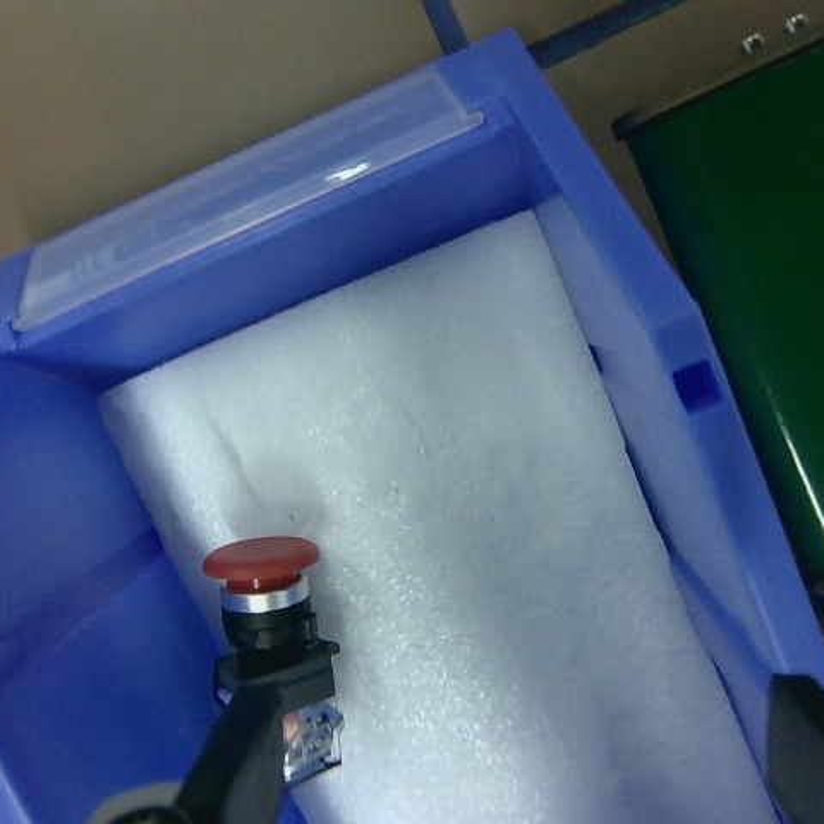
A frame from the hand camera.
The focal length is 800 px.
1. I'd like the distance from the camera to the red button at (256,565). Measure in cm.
About 25.1 centimetres from the camera.
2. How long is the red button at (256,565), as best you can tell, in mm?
It comes to about 35 millimetres.
